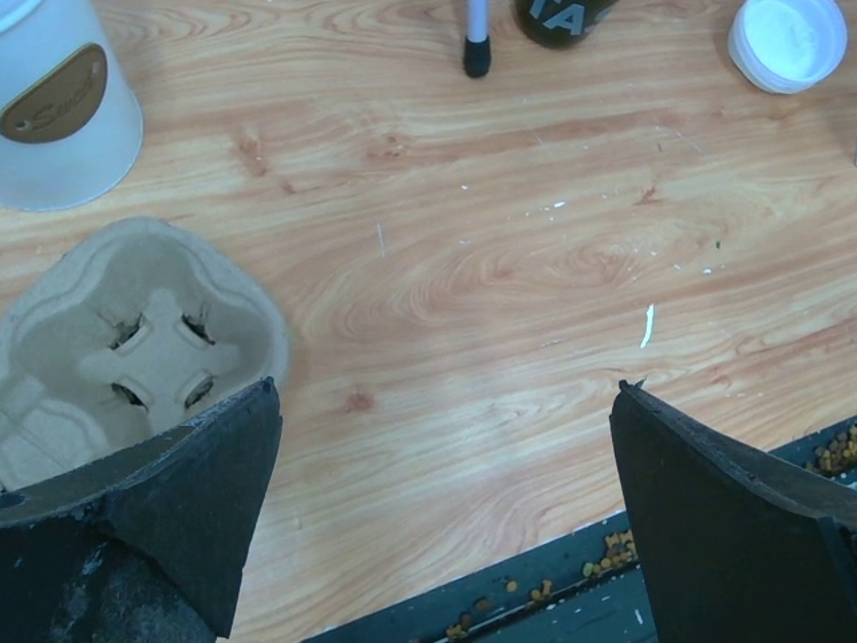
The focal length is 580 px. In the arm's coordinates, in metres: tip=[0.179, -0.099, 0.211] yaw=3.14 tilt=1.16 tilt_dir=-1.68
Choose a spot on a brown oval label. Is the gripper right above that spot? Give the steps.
Brown oval label: pixel (55, 106)
Where the gripper would land: (364, 443)
Offset right in the image: about -0.155 m
Offset up in the image: about 0.141 m
Image right, in the arm's axes = (cos(yaw), sin(yaw)) = (cos(3.14), sin(3.14)) = (-1.000, 0.002)
Image up, in the arm's axes = (-sin(yaw), cos(yaw)) = (-0.002, -1.000)
Move = offset right * image right + offset up * image up = -0.155 * (-1.000, 0.002) + 0.141 * (-0.002, -1.000) = (0.155, -0.141) m
Goal = tip + move = (0.179, -0.099) + (0.155, -0.141) = (0.334, -0.240) m
Distance to move = sqrt(0.155^2 + (-0.141)^2) = 0.210 m
Lined up (within 0.02 m)? 0.210 >= 0.02, so no
